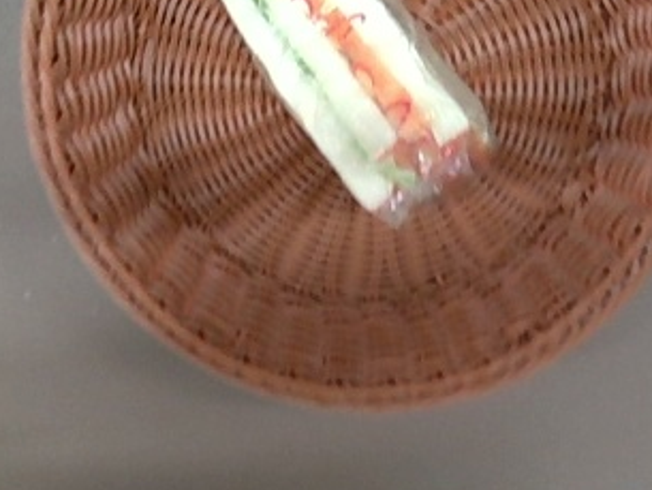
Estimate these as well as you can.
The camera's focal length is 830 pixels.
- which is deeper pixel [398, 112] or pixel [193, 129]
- Pixel [193, 129] is more distant.
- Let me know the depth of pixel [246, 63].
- Maybe 382 millimetres.
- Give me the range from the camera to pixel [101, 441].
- 466 millimetres or so.
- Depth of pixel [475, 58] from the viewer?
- Looks like 375 millimetres.
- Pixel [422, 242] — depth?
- 408 millimetres, roughly.
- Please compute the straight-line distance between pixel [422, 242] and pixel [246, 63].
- roughly 119 millimetres
